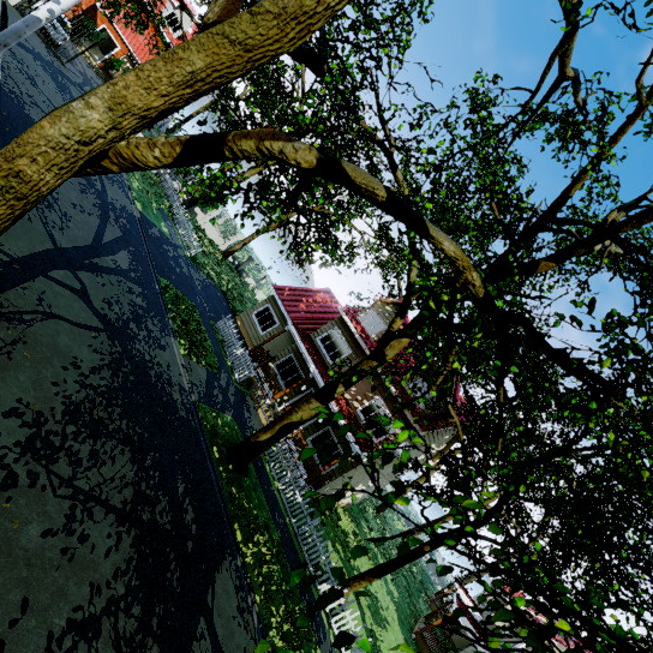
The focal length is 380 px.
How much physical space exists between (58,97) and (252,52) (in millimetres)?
20148

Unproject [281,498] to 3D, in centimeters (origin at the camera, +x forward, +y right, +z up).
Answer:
(1498, -181, -690)

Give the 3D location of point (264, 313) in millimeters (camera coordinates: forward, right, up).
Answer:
(25720, -4181, 766)

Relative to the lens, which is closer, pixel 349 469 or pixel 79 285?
pixel 79 285

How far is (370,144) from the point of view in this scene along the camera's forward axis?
29.6 metres

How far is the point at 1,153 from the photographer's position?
12.6 ft

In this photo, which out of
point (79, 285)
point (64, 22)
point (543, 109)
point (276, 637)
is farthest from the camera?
point (64, 22)

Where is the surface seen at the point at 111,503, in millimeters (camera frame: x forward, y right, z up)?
(7034, -4066, -3350)

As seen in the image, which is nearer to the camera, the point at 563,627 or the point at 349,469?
the point at 563,627

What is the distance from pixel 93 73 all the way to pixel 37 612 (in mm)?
36091

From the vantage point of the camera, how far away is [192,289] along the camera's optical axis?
67.1ft

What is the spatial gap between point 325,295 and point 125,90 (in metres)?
24.2

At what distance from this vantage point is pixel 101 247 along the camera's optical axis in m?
13.1

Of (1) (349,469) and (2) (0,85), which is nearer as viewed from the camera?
(2) (0,85)

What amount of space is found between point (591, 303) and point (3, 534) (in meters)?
9.31

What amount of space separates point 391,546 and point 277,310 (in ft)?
76.8

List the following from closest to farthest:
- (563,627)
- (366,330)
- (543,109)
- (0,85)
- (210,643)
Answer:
(563,627)
(210,643)
(543,109)
(0,85)
(366,330)

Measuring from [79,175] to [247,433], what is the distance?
1304cm

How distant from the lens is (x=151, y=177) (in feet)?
89.1

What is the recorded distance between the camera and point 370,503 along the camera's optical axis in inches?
1361

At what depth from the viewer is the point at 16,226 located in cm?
934

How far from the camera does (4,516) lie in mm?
5170

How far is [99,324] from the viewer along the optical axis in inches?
402
